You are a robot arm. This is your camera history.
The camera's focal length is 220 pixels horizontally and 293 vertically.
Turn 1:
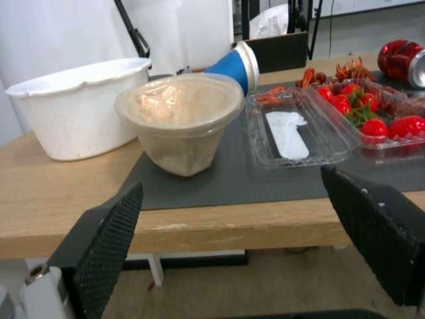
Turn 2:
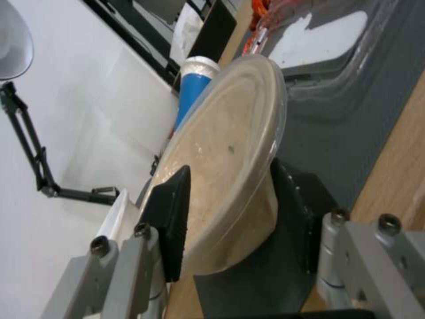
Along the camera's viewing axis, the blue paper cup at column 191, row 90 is 37.2 centimeters out.
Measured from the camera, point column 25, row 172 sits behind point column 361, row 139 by 47.1 centimeters.
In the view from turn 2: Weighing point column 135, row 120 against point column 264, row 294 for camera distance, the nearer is point column 264, row 294.
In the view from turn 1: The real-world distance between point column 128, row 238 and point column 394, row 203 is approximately 10.8 centimeters.
